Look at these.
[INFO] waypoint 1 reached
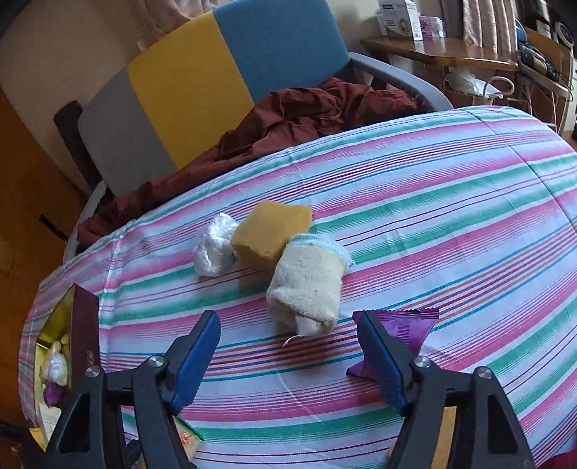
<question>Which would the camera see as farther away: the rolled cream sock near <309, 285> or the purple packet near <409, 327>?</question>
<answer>the rolled cream sock</answer>
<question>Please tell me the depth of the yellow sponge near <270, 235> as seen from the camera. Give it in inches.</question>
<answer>7.9 inches</answer>
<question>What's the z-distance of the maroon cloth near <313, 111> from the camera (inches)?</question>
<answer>18.6 inches</answer>
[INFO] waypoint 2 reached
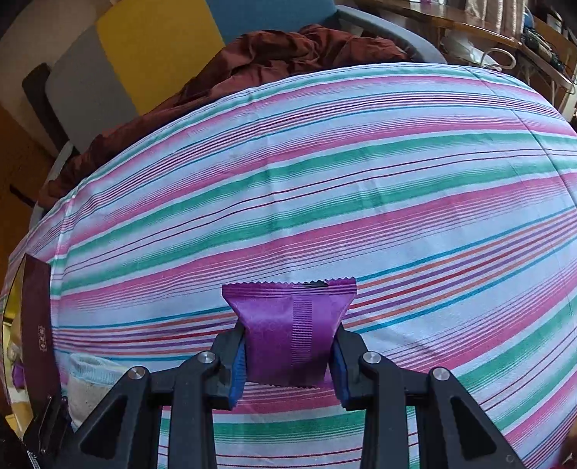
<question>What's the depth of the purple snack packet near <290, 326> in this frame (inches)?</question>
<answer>3.4 inches</answer>
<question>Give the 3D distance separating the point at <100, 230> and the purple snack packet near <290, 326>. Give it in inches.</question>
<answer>10.3 inches</answer>
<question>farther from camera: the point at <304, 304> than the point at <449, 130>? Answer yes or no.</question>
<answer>no</answer>
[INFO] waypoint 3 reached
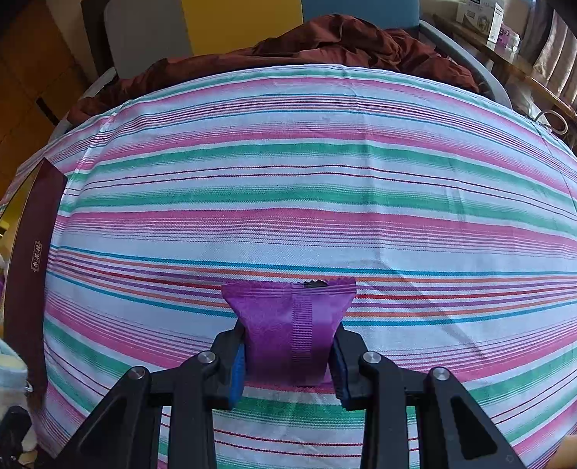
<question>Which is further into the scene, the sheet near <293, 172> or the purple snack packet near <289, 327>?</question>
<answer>the sheet</answer>
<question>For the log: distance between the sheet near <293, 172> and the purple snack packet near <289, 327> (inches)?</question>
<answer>4.3 inches</answer>
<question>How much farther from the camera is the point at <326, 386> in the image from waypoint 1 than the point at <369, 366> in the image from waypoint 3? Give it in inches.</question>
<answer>3.2 inches</answer>
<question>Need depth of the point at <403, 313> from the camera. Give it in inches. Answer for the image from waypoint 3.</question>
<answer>4.5 inches</answer>
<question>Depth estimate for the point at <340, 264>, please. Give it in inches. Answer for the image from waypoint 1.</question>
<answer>7.2 inches</answer>
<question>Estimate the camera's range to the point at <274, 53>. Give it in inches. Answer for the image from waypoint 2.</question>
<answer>13.2 inches</answer>
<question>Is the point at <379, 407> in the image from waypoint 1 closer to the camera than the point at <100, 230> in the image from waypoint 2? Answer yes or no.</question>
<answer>yes</answer>
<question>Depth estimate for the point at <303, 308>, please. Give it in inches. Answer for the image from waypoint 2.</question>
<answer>3.5 inches</answer>
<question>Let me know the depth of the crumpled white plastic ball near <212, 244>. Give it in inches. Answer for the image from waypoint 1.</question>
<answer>9.2 inches</answer>
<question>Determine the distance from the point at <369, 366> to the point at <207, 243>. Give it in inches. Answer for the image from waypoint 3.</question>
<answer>4.6 inches</answer>
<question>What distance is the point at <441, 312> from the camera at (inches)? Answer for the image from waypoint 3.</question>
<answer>4.3 inches</answer>
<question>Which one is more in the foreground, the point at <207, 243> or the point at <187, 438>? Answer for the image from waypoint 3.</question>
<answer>the point at <187, 438></answer>
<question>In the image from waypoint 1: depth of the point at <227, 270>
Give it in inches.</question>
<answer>9.8 inches</answer>
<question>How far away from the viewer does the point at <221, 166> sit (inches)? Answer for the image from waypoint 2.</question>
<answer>8.1 inches</answer>
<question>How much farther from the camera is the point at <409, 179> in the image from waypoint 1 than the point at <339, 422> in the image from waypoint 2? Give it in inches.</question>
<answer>5.7 inches</answer>
